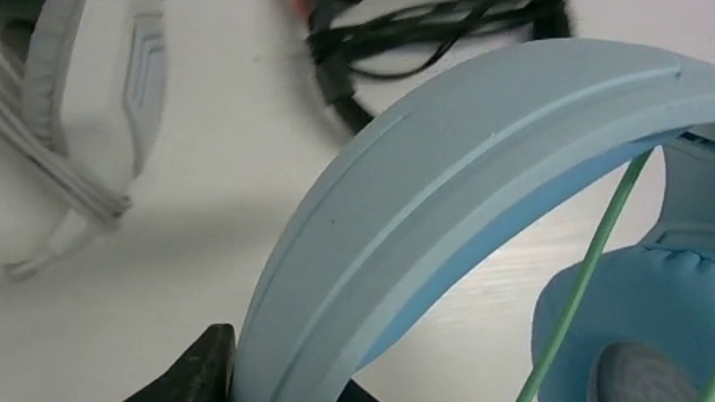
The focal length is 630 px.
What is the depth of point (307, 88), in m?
0.391
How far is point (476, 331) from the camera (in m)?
0.397
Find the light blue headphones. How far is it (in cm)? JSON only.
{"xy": [516, 128], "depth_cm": 8.5}
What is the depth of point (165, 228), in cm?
38.2
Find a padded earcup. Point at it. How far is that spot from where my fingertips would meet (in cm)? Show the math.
Where the fingertips would meet: at (263, 340), depth ≈ 14.9 cm
Padded earcup: at (51, 43), depth ≈ 28.5 cm
Forward = object depth - fingertip depth = 28.5 - 14.9 = 13.6 cm
Right of the fingertips ≈ -10.3 cm
Down from the fingertips ≈ -12.1 cm
Total distance = √(forward² + right² + down²) = √(13.6² + (-10.3)² + (-12.1)²) = 20.9 cm
